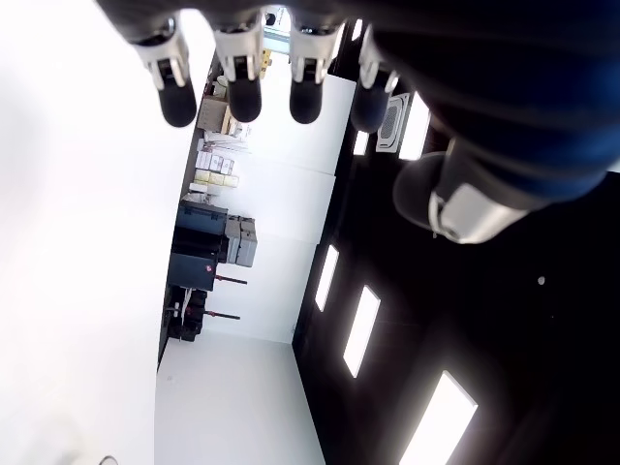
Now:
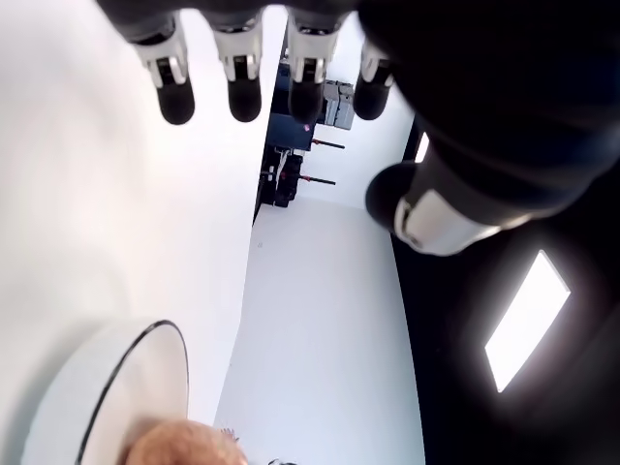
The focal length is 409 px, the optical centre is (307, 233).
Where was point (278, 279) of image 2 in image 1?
[189, 412]
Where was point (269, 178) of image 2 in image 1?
[175, 314]
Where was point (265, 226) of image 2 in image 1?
[174, 360]
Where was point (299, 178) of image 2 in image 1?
[204, 314]
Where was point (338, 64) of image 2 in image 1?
[240, 198]
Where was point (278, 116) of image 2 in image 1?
[179, 256]
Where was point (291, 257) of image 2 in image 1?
[200, 390]
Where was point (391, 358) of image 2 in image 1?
out of view
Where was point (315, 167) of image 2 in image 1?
[219, 302]
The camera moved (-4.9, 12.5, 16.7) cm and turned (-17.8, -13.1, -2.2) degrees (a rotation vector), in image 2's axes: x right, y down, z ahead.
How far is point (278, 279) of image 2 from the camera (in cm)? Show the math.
In image 1: (189, 412)
Lens distortion: too large to triangulate
Depth by eye ≈ 642.1 cm
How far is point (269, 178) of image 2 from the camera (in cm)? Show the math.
In image 1: (175, 314)
Lens distortion: too large to triangulate
Depth by eye ≈ 743.0 cm
